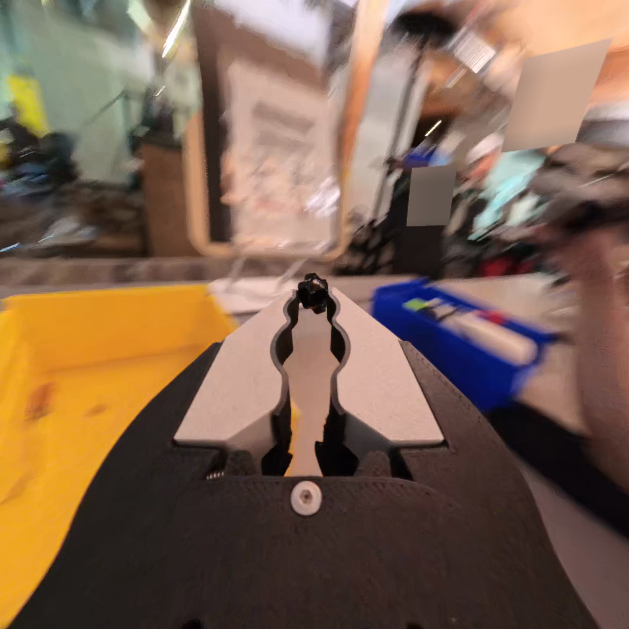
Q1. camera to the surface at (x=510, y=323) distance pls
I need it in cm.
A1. It's roughly 54.1cm from the lens.

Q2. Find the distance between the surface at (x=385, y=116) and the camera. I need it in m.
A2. It's roughly 4.991m from the lens.

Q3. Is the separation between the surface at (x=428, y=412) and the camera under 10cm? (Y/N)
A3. Y

